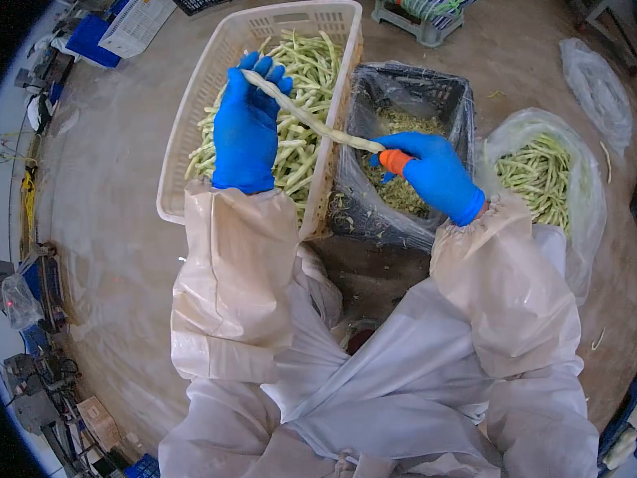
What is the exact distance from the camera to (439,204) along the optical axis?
0.768ft

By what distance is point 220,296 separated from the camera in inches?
9.60

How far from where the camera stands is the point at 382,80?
49.5 cm

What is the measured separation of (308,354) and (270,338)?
0.410ft

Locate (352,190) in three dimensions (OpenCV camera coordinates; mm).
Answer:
(68, -99, 491)

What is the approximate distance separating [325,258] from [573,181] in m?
0.784

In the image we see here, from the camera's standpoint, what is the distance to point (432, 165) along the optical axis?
0.229m

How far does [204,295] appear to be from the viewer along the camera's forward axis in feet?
0.784

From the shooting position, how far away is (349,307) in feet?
2.364

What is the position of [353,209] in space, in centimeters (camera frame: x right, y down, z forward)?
(7.0, -6.0, 49.4)

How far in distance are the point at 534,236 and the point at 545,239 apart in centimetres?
2.3

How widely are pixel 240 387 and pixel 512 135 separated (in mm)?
830

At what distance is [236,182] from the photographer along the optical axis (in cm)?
22.0

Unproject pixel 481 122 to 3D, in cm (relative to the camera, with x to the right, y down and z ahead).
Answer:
(50.8, -38.1, 60.5)

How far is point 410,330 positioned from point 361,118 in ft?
1.459

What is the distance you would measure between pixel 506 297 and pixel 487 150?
0.533 meters

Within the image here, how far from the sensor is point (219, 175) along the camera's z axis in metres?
0.221

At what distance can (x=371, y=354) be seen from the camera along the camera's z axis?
1.177 feet

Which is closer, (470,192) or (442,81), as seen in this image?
(470,192)
